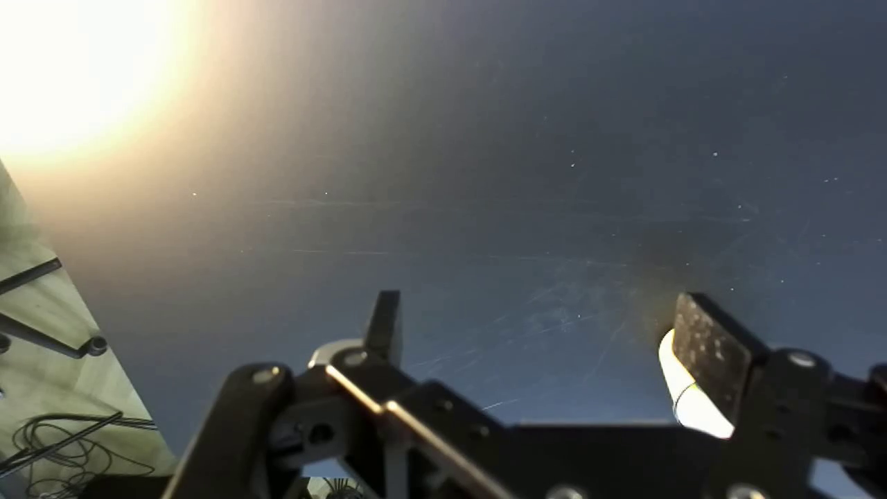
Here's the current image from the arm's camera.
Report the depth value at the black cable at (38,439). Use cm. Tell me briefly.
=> 216.1 cm, roughly.
